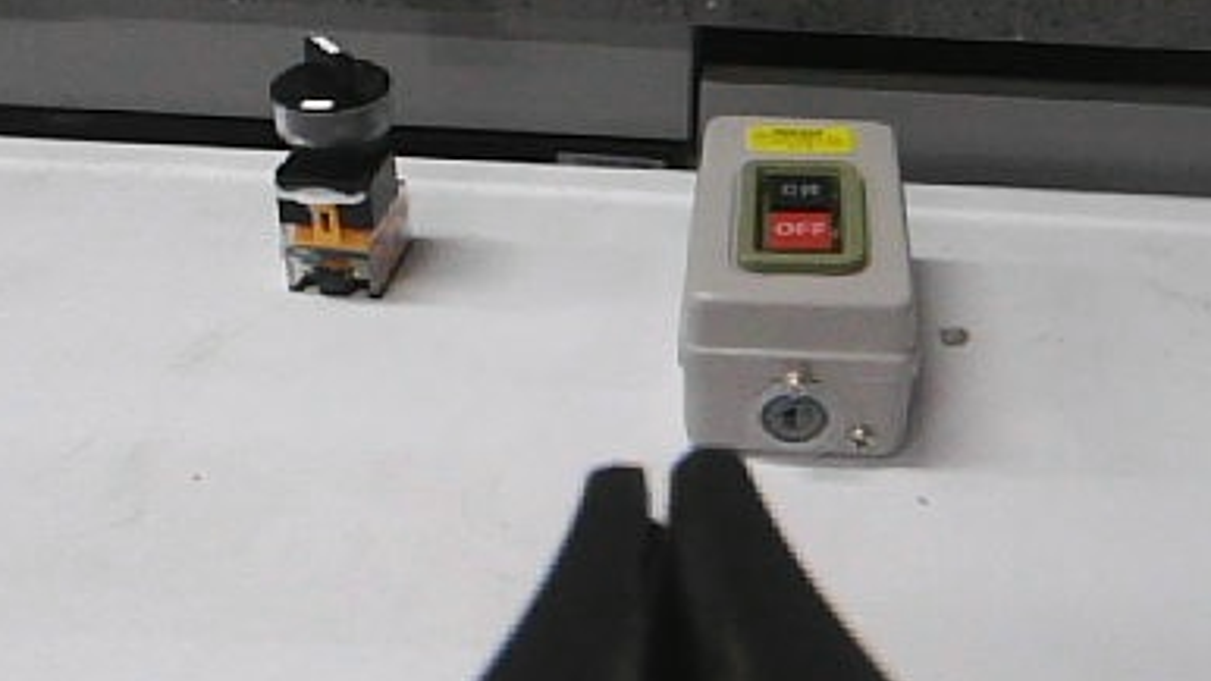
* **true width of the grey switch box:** 56 millimetres
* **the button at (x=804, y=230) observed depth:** 400 millimetres
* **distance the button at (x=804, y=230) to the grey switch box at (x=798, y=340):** 32 millimetres
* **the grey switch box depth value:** 381 millimetres
